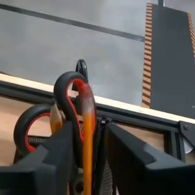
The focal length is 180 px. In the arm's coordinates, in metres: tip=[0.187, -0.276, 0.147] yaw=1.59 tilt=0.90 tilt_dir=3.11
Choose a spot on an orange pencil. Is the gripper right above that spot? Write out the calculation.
Orange pencil: pixel (86, 135)
Spot straight below the gripper: (91, 129)
Gap right in the image ~ -0.003 m
Gap up in the image ~ -0.004 m
Image right, in the arm's axes = (cos(yaw), sin(yaw)) = (cos(1.59), sin(1.59)) = (-0.019, 1.000)
Image up, in the arm's axes = (-sin(yaw), cos(yaw)) = (-1.000, -0.019)
Move = gap right * image right + gap up * image up = -0.003 * (-0.019, 1.000) + (-0.004) * (-1.000, -0.019) = (0.004, -0.003) m
Target = tip + move = (0.187, -0.276) + (0.004, -0.003) = (0.191, -0.279) m
Distance to move = sqrt(0.004**2 + (-0.003)**2) = 0.005 m
Lined up (within 0.02 m)? 0.005 < 0.02, so yes
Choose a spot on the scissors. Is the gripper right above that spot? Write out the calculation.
Scissors: pixel (59, 103)
Spot straight below the gripper: (91, 129)
Gap right in the image ~ -0.020 m
Gap up in the image ~ 0.015 m
Image right, in the arm's axes = (cos(yaw), sin(yaw)) = (cos(1.59), sin(1.59)) = (-0.019, 1.000)
Image up, in the arm's axes = (-sin(yaw), cos(yaw)) = (-1.000, -0.019)
Move = gap right * image right + gap up * image up = -0.020 * (-0.019, 1.000) + 0.015 * (-1.000, -0.019) = (-0.015, -0.020) m
Target = tip + move = (0.187, -0.276) + (-0.015, -0.020) = (0.172, -0.296) m
Distance to move = sqrt((-0.015)**2 + (-0.020)**2) = 0.025 m
Lined up (within 0.02 m)? 0.025 >= 0.02, so no
